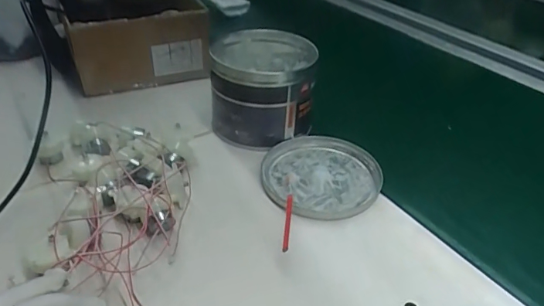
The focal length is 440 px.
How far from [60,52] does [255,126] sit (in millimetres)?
287

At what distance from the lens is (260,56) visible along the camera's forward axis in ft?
1.959

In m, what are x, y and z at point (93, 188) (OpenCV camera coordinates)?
(-0.166, 0.034, 0.409)

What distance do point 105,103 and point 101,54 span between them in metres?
0.079

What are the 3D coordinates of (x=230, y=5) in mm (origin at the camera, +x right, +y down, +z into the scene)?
(-83, -296, 882)

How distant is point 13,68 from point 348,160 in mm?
475

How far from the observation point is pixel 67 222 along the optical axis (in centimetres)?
36.5

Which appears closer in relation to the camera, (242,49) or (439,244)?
(439,244)

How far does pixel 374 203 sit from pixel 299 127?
14.2cm

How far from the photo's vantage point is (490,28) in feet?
4.319

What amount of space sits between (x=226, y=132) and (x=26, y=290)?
0.282m

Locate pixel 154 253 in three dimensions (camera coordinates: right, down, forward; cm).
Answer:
(-10.2, 8.7, 37.8)

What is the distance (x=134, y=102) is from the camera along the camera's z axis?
628 mm

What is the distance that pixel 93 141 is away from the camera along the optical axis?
0.471m

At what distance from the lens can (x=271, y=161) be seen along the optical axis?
0.501 meters

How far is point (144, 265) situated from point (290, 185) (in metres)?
0.172

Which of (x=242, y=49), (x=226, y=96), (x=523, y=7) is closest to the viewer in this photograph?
(x=226, y=96)

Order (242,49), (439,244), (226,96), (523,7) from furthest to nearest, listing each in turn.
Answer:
(523,7)
(242,49)
(226,96)
(439,244)

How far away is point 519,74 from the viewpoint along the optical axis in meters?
0.754

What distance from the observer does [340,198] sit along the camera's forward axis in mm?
460

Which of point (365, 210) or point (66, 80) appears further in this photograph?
point (66, 80)

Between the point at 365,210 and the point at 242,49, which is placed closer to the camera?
the point at 365,210

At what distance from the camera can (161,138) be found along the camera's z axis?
1.532 feet
